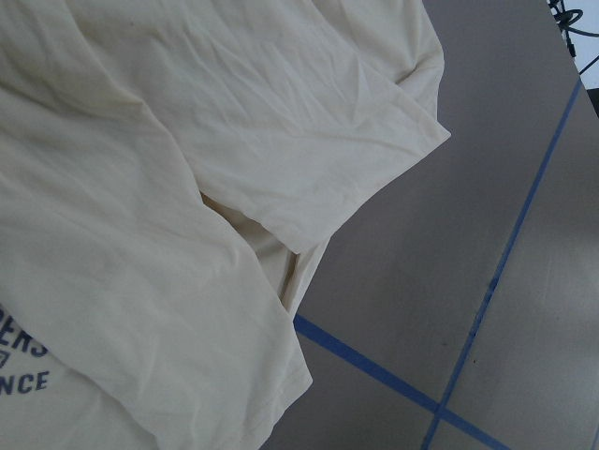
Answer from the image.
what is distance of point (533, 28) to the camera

Around 0.424 meters.

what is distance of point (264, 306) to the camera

Around 0.262 meters.

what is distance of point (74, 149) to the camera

Around 0.198 meters.

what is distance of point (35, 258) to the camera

Around 0.189 meters.

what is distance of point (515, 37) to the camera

Around 0.407 meters.

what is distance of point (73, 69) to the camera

Around 0.191 meters.

